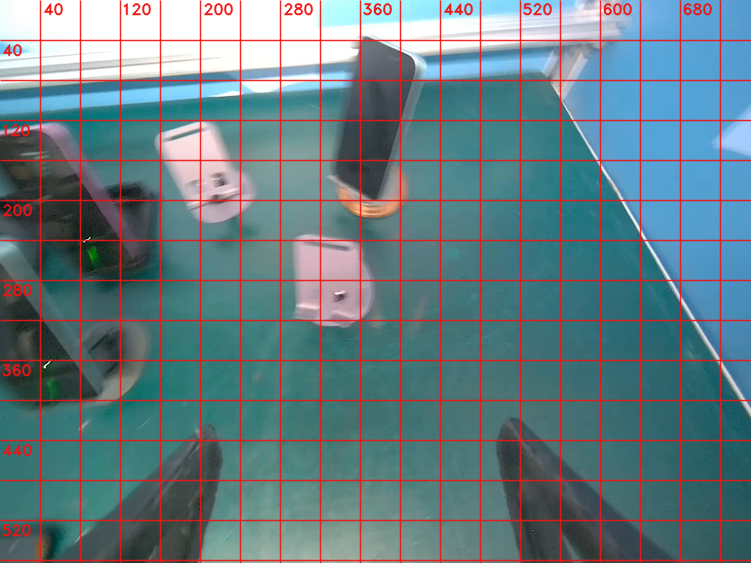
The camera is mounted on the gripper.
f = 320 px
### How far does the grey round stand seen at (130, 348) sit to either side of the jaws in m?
left: 0.234

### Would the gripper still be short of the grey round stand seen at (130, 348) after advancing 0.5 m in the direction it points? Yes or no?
No.

